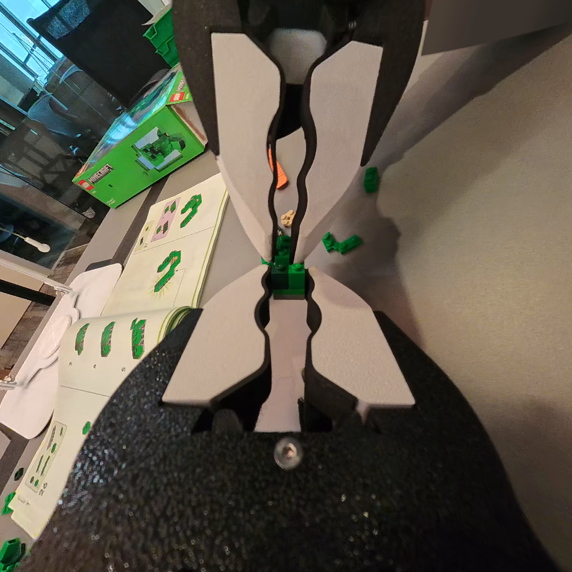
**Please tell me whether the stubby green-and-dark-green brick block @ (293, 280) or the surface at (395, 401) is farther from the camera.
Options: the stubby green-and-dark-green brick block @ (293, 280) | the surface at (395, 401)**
the stubby green-and-dark-green brick block @ (293, 280)

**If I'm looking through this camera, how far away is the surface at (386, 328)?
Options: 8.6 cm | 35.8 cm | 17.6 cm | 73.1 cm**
8.6 cm

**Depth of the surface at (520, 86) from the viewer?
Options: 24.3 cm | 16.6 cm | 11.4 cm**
16.6 cm

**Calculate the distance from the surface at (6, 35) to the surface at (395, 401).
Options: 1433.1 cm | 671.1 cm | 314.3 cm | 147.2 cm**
671.1 cm

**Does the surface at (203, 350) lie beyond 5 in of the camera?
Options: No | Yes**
No

